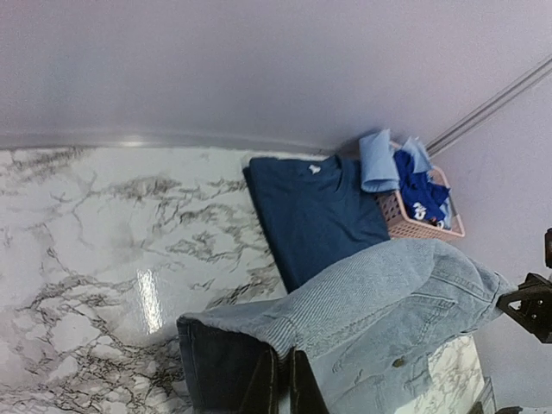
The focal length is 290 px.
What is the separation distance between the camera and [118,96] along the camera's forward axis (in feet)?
1.035

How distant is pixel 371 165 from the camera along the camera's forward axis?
0.553 m

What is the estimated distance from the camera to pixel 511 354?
57.7cm

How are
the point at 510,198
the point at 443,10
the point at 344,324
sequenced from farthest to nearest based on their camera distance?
the point at 510,198, the point at 443,10, the point at 344,324

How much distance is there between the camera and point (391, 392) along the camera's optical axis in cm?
34.6

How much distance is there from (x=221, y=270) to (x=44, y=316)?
0.766 feet

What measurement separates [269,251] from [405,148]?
0.443 meters

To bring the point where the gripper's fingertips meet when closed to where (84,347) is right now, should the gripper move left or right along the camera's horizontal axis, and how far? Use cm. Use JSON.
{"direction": "left", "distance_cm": 21.5}

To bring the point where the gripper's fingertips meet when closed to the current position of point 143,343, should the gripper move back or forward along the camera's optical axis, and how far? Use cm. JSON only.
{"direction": "forward", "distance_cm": 18.9}

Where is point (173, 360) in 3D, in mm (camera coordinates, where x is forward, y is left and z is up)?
(291, 124, -170)

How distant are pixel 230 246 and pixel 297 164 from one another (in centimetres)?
19.8

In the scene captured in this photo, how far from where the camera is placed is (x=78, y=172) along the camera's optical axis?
1.045 ft

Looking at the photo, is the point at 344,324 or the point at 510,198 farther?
the point at 510,198

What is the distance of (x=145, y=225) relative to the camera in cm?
34.4

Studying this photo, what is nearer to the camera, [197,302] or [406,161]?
[197,302]

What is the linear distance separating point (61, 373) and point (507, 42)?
2.885ft

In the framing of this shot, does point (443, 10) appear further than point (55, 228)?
Yes

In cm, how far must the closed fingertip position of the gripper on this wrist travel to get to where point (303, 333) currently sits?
1.5

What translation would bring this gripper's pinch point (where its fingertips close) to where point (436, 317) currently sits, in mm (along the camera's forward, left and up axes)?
(187, -173, -64)

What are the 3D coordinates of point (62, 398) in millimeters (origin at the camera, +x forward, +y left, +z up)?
(203, 232, -197)

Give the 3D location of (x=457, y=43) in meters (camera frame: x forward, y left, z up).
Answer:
(0.386, -0.308, 0.296)

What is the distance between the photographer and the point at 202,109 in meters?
0.398

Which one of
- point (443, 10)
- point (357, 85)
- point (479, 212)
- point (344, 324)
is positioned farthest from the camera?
point (479, 212)

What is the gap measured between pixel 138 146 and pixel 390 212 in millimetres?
469

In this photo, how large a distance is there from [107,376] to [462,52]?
0.727 m

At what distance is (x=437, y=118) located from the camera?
2.102 feet

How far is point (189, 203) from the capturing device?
393 millimetres
